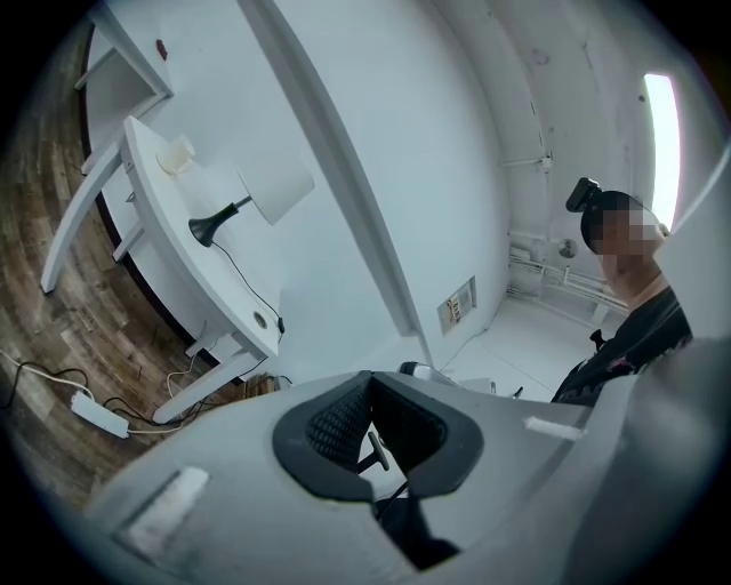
Report the depth difference of the surface at 452,286 with respect to the surface at 480,383. (in m) Round it. approximately 1.21 m
What is the distance between the camera and the surface at 407,200? (in m) Round it. approximately 0.95 m
From the surface at 376,273, how far is the surface at 480,383? (in m) Round it. approximately 1.02 m
Give an estimate of the distance between the surface at 407,200 and the surface at 438,203. (in m) Round it. approximately 0.27 m
